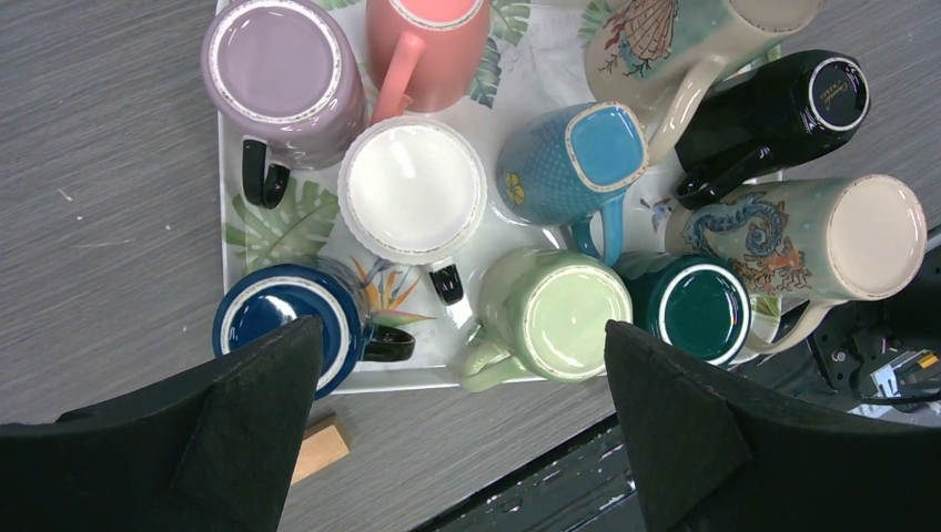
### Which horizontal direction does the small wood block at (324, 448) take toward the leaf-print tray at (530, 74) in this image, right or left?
right

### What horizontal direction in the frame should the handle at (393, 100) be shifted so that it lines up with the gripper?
right

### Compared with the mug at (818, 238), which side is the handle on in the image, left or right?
left

